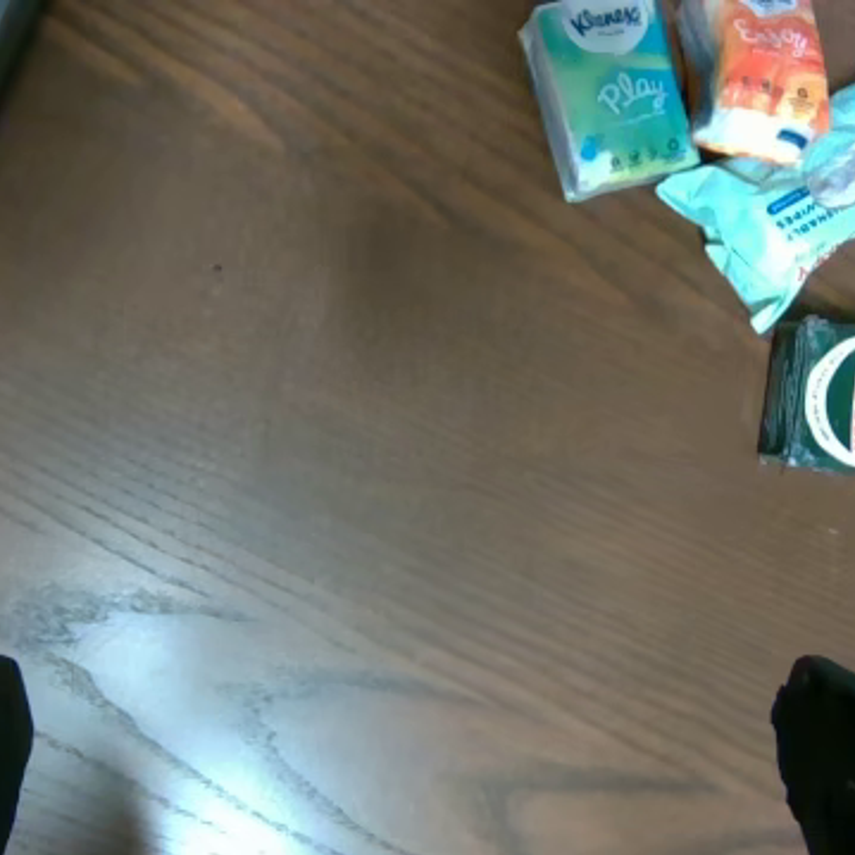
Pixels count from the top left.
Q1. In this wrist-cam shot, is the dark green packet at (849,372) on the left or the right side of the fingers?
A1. Right!

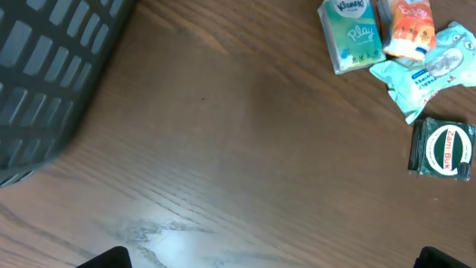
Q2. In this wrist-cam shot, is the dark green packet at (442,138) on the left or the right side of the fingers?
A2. Right!

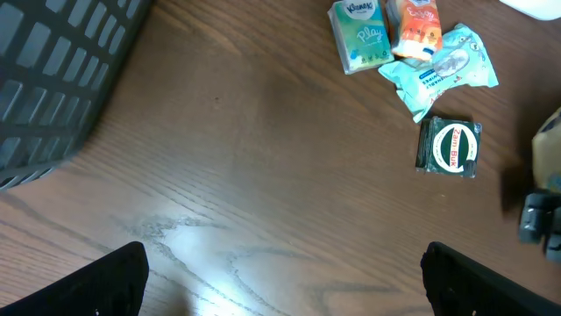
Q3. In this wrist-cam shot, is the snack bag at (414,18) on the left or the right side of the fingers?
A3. Right!

